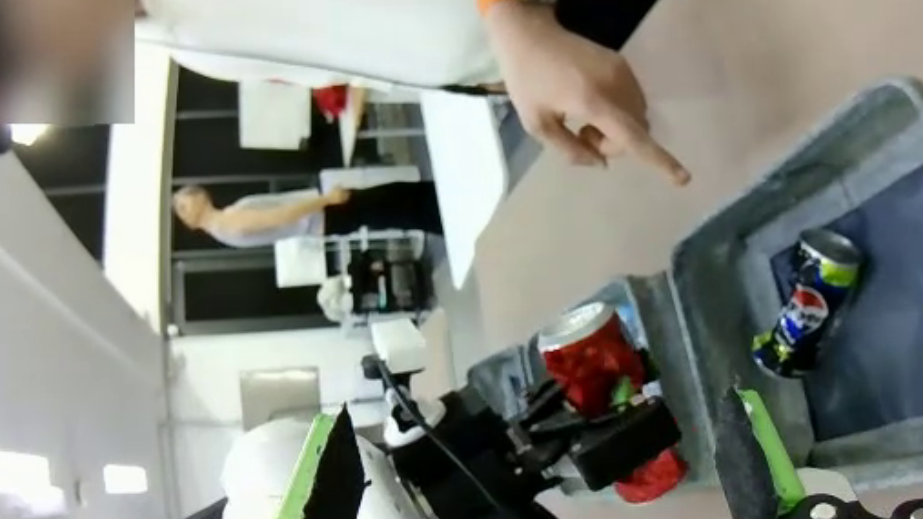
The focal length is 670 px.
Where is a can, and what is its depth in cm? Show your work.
Location: (588, 354)
Edge pixels: (567, 311), (611, 399)
Size in pixels = √((611 - 567)² + (399 - 311)²) = 98 px
Actual size ≈ 6.3 cm
Depth = focal length · actual size / size in pixels = 670 · 6.3 / 98 = 43.1 cm
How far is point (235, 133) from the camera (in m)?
6.867
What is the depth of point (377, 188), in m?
3.766
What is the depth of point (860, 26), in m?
0.429
